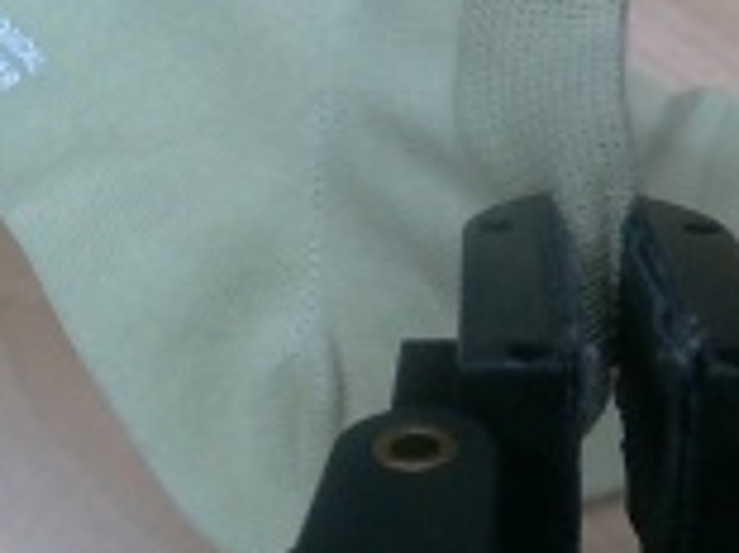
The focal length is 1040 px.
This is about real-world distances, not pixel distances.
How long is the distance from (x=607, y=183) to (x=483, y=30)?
19 mm

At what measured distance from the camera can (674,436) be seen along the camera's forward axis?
76mm

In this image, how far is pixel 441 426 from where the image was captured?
2.91 inches

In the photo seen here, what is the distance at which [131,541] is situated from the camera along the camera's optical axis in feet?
0.700

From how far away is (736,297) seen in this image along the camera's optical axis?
0.268 ft

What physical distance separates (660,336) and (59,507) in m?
0.165

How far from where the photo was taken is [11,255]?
0.239 metres

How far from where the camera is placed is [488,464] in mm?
70

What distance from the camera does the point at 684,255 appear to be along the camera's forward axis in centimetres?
8.9

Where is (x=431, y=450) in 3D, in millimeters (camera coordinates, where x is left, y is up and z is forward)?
(-5, -12, 73)

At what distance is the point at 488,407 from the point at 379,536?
0.052 ft

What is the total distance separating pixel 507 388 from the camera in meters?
0.075

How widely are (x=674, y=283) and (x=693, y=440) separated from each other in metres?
0.015

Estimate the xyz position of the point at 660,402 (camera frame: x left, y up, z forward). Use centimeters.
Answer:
(-2.4, -1.0, 8.3)
